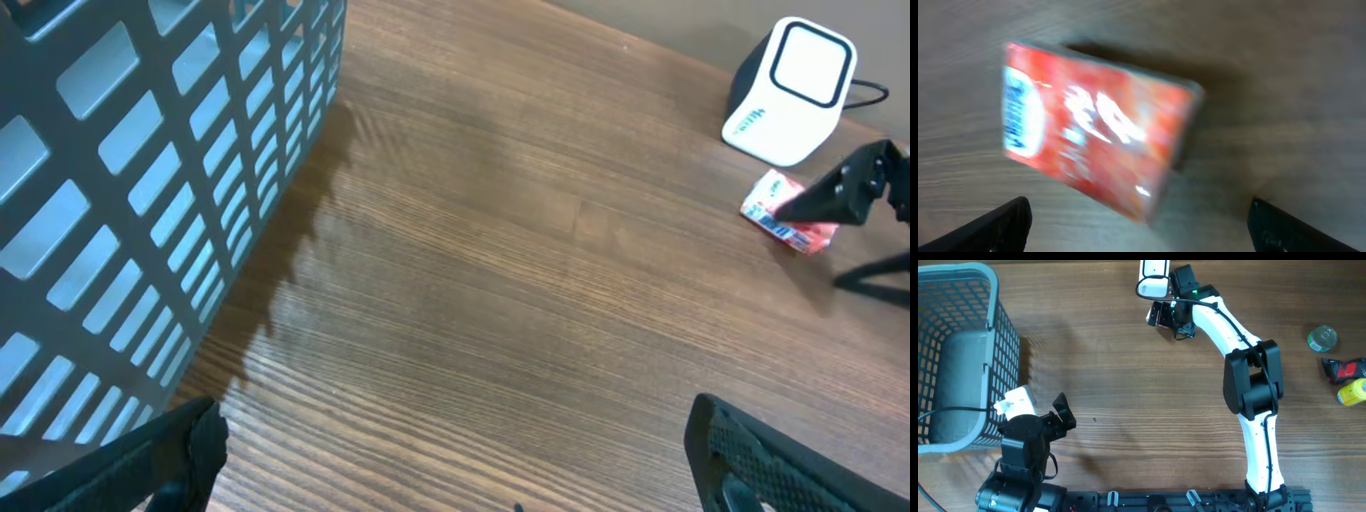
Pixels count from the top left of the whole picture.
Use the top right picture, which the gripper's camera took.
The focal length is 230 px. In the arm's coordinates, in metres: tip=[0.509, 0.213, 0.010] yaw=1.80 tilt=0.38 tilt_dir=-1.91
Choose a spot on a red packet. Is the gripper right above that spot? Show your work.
Red packet: at (1096, 129)
Spot straight below the gripper: (1139, 208)
Offset right in the image ≈ -0.012 m
Offset up in the image ≈ 0.036 m
Image right, in the arm's axes = (cos(yaw), sin(yaw)) = (cos(1.80), sin(1.80)) = (-0.227, 0.974)
Image up, in the arm's axes = (-sin(yaw), cos(yaw)) = (-0.974, -0.227)
Move = offset right × image right + offset up × image up = -0.012 × (-0.227, 0.974) + 0.036 × (-0.974, -0.227) = (-0.032, -0.020) m
Target = tip + move = (0.509, 0.213) + (-0.032, -0.020) = (0.477, 0.193) m
Distance to move = √((-0.032)² + (-0.020)²) = 0.038 m
Lined up (within 0.02 m)? 0.038 ≥ 0.02, so no
